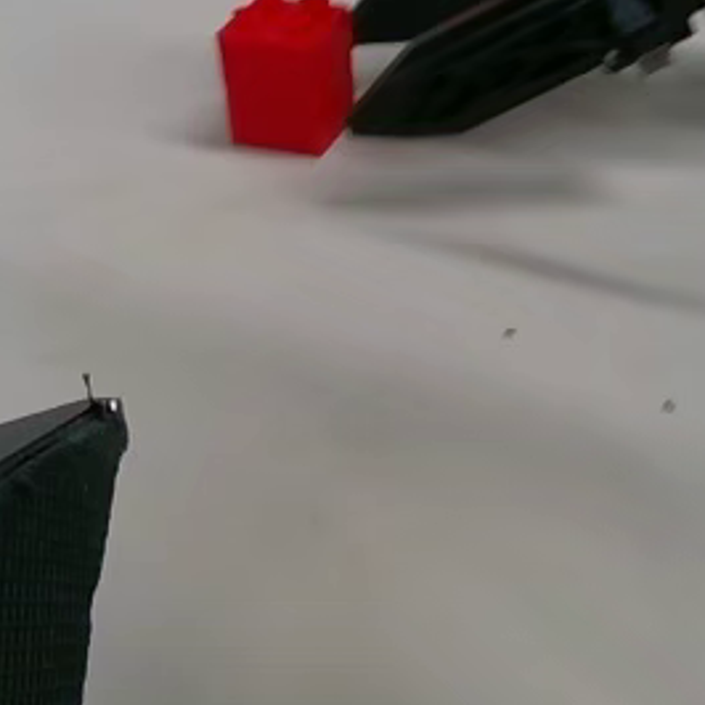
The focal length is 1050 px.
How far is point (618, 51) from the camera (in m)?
0.288
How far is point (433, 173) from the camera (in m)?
0.305
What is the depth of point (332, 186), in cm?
30.3
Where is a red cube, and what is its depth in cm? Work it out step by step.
Location: (284, 51)
Endpoints: (222, 75), (352, 70)
Size in pixels = sqrt((352 - 222)^2 + (75 - 70)^2) = 130 px
Real size: about 3.8 cm
Depth = focal length * real size / size in pixels = 1050 * 3.8 / 130 = 30.7 cm
